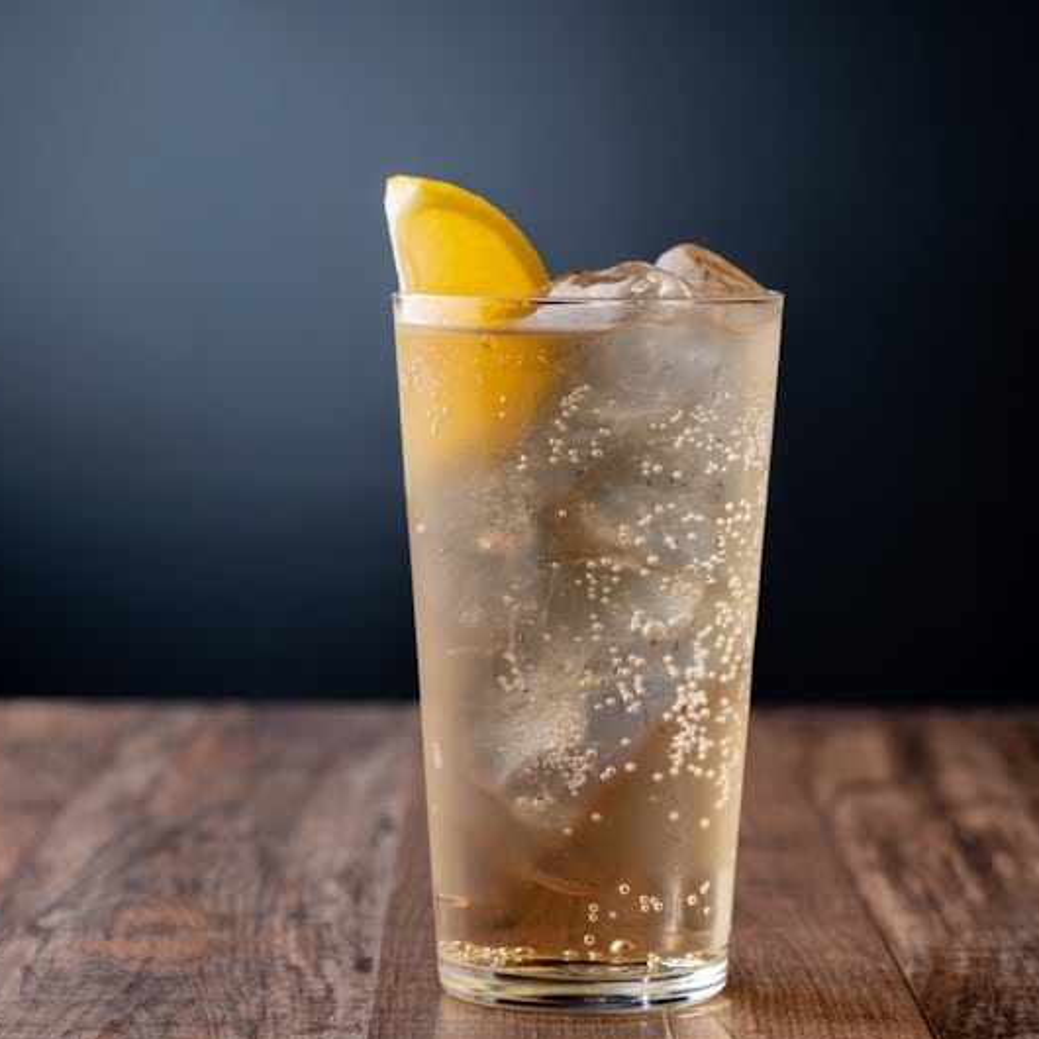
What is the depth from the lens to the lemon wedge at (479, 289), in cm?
88.4
